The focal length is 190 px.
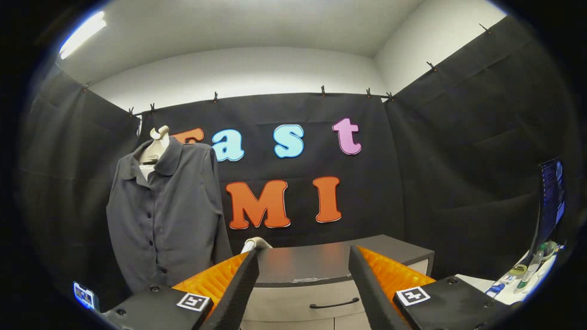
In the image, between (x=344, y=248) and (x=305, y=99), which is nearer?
(x=344, y=248)

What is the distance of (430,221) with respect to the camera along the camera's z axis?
3.343ft

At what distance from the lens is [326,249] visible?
605mm

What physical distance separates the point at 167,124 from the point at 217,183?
1.246m

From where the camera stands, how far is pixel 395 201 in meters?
1.262

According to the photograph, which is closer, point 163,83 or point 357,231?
point 357,231

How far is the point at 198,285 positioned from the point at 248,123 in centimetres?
137.0

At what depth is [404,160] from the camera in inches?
52.45

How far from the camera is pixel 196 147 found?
0.567 meters

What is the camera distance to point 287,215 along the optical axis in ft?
3.945

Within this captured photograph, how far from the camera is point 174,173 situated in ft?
1.676

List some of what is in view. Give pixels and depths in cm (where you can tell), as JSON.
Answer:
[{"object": "dark screen", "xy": [551, 201]}, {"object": "dark handle", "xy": [334, 304], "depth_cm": 35.9}, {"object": "dark grey buttoned shirt", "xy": [168, 212], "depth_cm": 46.3}, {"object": "table", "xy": [326, 260], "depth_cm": 49.9}]

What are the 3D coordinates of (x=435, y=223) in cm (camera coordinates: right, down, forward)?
(92.5, 43.4, 97.3)

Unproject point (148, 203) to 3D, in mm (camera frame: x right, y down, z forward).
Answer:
(-449, 127, 469)

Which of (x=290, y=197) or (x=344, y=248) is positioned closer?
(x=344, y=248)

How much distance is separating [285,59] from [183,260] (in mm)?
2461

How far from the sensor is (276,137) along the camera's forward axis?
133.4 centimetres

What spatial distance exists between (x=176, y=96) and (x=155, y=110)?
1.378 ft
